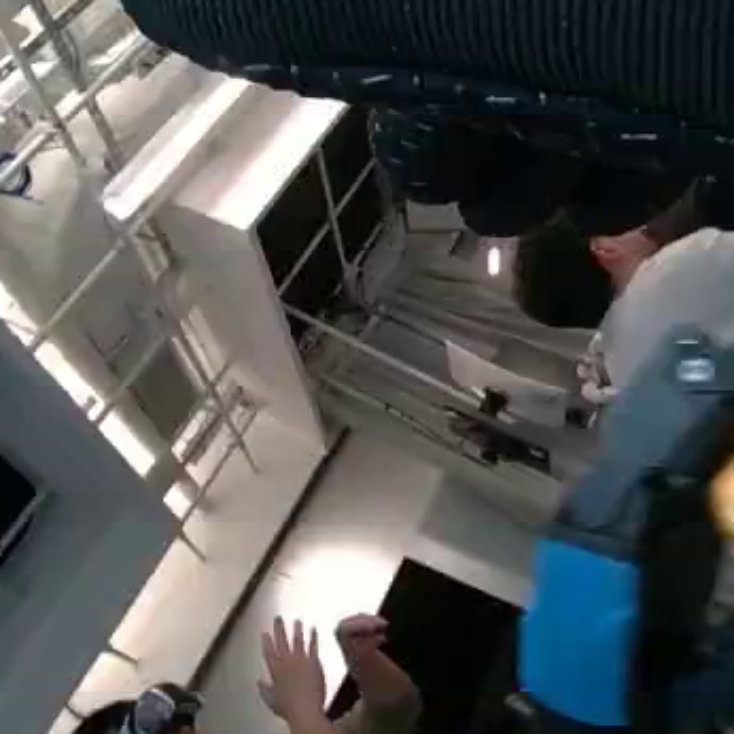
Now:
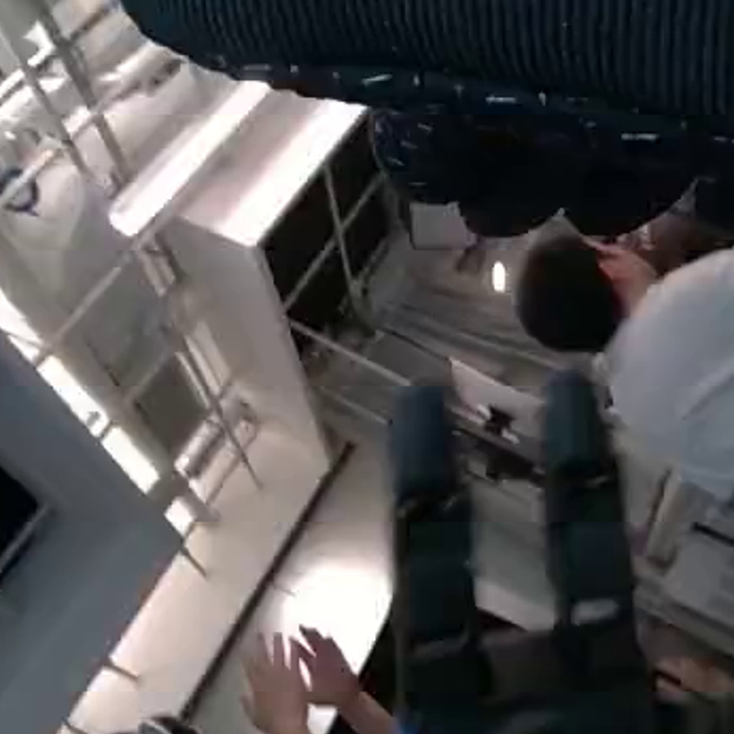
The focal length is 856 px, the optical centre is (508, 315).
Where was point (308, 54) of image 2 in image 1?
on the gripper
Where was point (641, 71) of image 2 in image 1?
on the gripper
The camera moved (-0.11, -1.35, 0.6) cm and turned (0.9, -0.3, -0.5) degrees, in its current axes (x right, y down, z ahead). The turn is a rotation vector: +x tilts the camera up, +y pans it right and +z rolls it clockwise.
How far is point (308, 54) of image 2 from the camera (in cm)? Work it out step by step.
In image 1: it moves with the camera, so can't triangulate
Depth by eye ≈ 7.8 cm
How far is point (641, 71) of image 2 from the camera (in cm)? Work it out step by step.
In image 1: it moves with the camera, so can't triangulate
Depth by eye ≈ 6.8 cm
